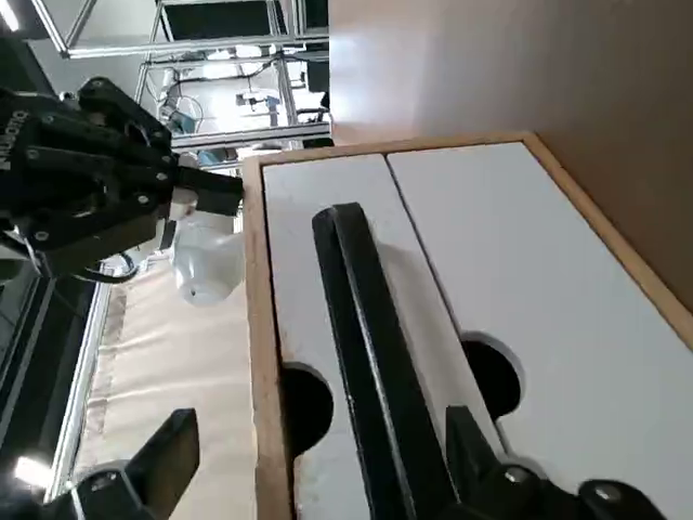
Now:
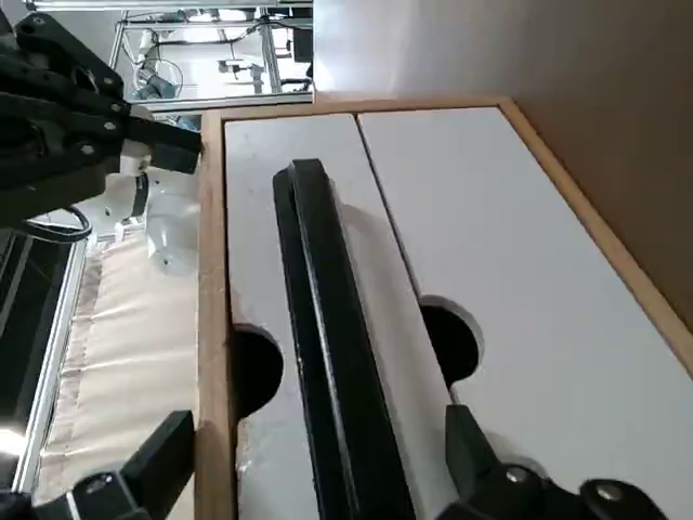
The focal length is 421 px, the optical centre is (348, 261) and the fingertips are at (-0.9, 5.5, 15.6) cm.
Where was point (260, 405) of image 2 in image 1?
[313, 442]
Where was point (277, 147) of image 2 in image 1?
[313, 189]
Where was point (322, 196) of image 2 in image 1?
[364, 239]
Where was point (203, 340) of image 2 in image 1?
[255, 378]
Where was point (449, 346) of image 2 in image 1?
[492, 380]
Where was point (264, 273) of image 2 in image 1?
[309, 312]
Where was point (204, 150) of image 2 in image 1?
[245, 193]
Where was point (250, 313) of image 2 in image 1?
[299, 352]
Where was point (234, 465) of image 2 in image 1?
[292, 502]
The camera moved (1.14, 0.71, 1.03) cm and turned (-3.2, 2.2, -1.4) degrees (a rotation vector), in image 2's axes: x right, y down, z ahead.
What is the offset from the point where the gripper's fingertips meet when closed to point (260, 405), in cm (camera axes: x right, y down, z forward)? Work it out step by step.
In image 1: (313, 442)
Lens distortion: small
With the camera's turn undone = (313, 442) rotated by (3.2, -2.2, 1.4) degrees = (294, 414)
Disparity in x = 294 - 260 = 34 px
Pixels from centre = 294 - 348 = -54 px
Depth = (focal length × move right - pixels from centre × move ahead) / disparity = (421 × 1.14 - (-54) × 1.03) / 34 = (479.94 - (-55.62)) / 34 = 535.56 / 34 = 15.8 cm
Right of the camera = (x - centre x) × depth / focal length = (260 - 348) × 15.8 / 421 = -3.3 cm
Down from the camera = (y - centre y) × depth / focal length = (405 - 261) × 15.8 / 421 = 5.4 cm
From the fingertips = (right, down, depth) - fingertips = (-3.3, 5.4, 15.8) - (-0.9, 5.5, 15.6) = (-2.4, -0.1, 0.2) cm
Is that point where the fingertips would close? maybe
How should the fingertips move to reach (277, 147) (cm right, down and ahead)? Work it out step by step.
In image 1: (313, 189)
Lens distortion: small
With the camera's turn undone = (313, 189) rotated by (3.2, -2.2, 1.4) degrees = (298, 163)
Disparity in x = 298 - 277 = 21 px
Pixels from centre = 298 - 348 = -50 px
Depth = (focal length × move right - pixels from centre × move ahead) / disparity = (421 × 1.14 - (-50) × 1.03) / 21 = (479.94 - (-51.5)) / 21 = 531.44 / 21 = 25.3 cm
Right of the camera = (x - centre x) × depth / focal length = (277 - 348) × 25.3 / 421 = -4.3 cm
Down from the camera = (y - centre y) × depth / focal length = (147 - 261) × 25.3 / 421 = -6.9 cm
From the fingertips = (right, down, depth) - fingertips = (-4.3, -6.9, 25.3) - (-0.9, 5.5, 15.6) = (-3.4, -12.4, 9.7) cm
Is that point where the fingertips would close? no
